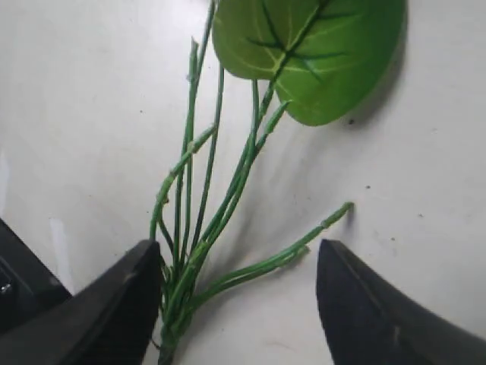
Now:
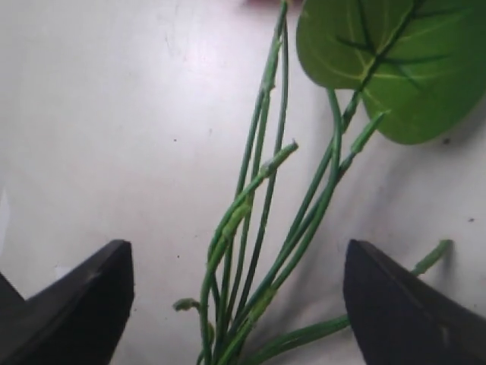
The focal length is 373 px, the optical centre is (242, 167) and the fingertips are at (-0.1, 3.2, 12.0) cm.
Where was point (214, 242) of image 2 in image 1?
[158, 208]
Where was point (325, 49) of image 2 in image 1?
[238, 48]
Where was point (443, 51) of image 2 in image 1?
[341, 49]
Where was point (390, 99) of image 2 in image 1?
[296, 89]
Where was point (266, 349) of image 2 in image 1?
[213, 285]
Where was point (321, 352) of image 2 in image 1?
[258, 289]
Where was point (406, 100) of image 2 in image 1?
[309, 90]
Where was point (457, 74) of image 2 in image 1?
[352, 68]
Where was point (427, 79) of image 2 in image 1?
[326, 72]
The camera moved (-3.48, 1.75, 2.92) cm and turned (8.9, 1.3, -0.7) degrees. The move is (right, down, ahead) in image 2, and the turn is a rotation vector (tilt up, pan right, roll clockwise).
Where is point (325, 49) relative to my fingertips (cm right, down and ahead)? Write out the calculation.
In image 1: (238, 48)
Lens distortion: small
Without the rotation = (238, 48) rotated by (-8.9, -1.3, 0.7) degrees = (231, 109)
Parallax in x = 231 - 325 = -94 px
Pixels from centre = 231 - 242 = -11 px
Depth = (focal length × move right - pixels from centre × move ahead) / parallax = (373 × (-3.48) - (-11) × 2.92) / (-94) = (-1298.04 - (-32.12)) / (-94) = -1265.92 / (-94) = 13.5 cm
Right of the camera = (x - centre x) × depth / focal length = (325 - 242) × 13.5 / 373 = 3.0 cm
Down from the camera = (y - centre y) × depth / focal length = (49 - 167) × 13.5 / 373 = -4.3 cm
Offset = (right, down, depth) - fingertips = (3.0, -4.3, 13.5) - (-0.1, 3.2, 12.0) = (3.1, -7.5, 1.5) cm
Would closing now pinch that exact spot? no
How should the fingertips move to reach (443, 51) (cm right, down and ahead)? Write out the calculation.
In image 1: (341, 49)
Lens distortion: small
Without the rotation = (341, 49) rotated by (-8.9, -1.3, 0.7) degrees = (330, 112)
Parallax in x = 330 - 443 = -113 px
Pixels from centre = 330 - 242 = 88 px
Depth = (focal length × move right - pixels from centre × move ahead) / parallax = (373 × (-3.48) - 88 × 2.92) / (-113) = (-1298.04 - 256.96) / (-113) = -1555 / (-113) = 13.8 cm
Right of the camera = (x - centre x) × depth / focal length = (443 - 242) × 13.8 / 373 = 7.4 cm
Down from the camera = (y - centre y) × depth / focal length = (51 - 167) × 13.8 / 373 = -4.3 cm
Offset = (right, down, depth) - fingertips = (7.4, -4.3, 13.8) - (-0.1, 3.2, 12.0) = (7.5, -7.5, 1.8) cm
Would closing now pinch that exact spot? no
